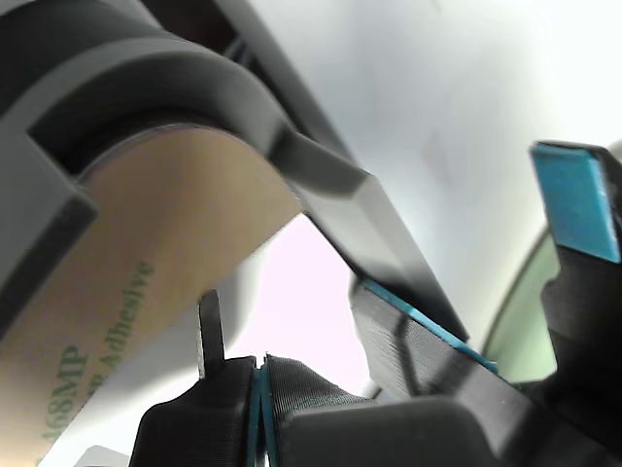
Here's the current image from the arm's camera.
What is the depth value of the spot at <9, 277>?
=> 75 mm
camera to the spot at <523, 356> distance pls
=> 543 mm
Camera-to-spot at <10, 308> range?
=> 76 mm
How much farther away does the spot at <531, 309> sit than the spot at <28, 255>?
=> 465 mm
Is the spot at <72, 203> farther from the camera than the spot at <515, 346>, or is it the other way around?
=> the spot at <515, 346>
